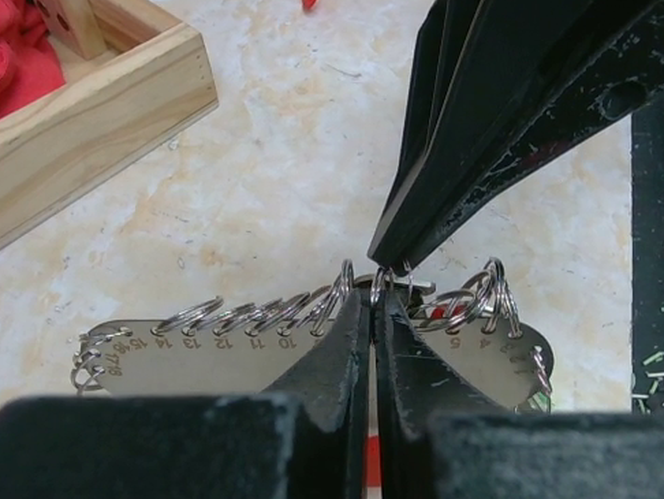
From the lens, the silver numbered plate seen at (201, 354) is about 18.3 cm away.
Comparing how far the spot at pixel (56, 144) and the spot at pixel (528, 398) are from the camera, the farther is the spot at pixel (56, 144).
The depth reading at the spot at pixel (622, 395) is 22.4 cm.
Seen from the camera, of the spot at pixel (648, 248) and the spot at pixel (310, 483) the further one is the spot at pixel (648, 248).
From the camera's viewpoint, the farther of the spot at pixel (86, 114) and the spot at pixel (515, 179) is the spot at pixel (86, 114).
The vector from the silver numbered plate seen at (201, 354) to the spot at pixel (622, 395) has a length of 17.8 cm.
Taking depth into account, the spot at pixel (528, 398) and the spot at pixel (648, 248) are 16.8 cm apart.
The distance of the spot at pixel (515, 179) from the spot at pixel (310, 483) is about 9.9 cm.
